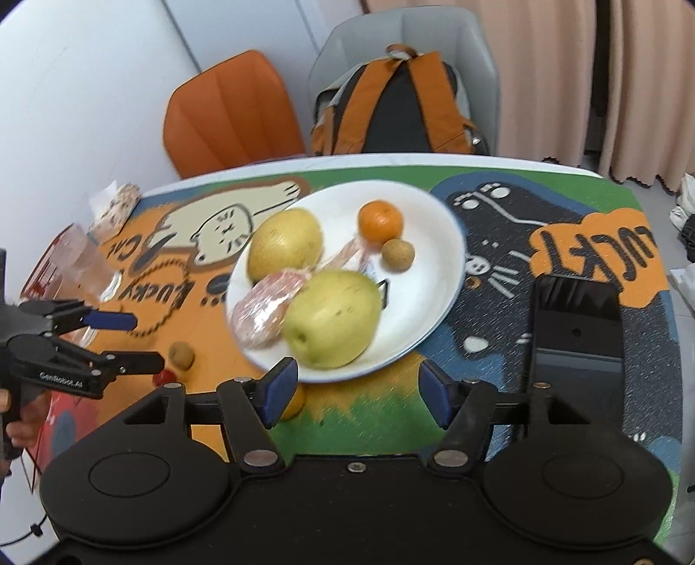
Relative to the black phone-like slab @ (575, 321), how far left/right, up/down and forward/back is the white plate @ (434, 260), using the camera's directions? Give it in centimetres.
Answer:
9.9 cm left, 4.7 cm up, 5.8 cm forward.
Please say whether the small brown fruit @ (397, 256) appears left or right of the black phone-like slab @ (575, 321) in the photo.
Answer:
Left.
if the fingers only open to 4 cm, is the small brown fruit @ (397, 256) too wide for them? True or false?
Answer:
False.
